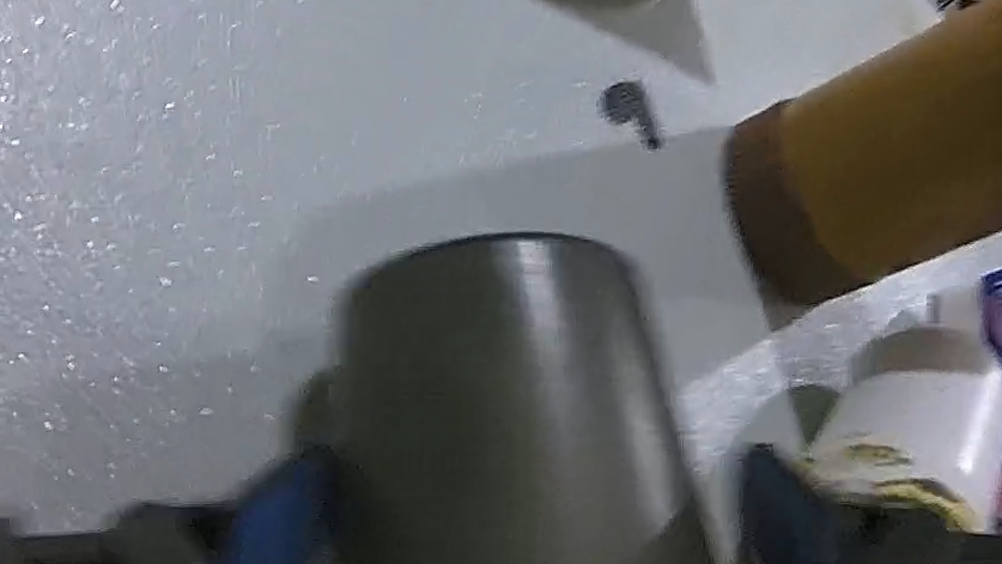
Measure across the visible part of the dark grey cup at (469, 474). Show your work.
Physical span ≈ 5.1 cm
Edge pixels: (338, 484), (686, 458)
Span in the image = √((686 − 338)² + (484 − 458)²) = 349 px
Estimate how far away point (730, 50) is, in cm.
32.2
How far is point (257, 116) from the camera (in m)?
0.18
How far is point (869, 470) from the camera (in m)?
0.21
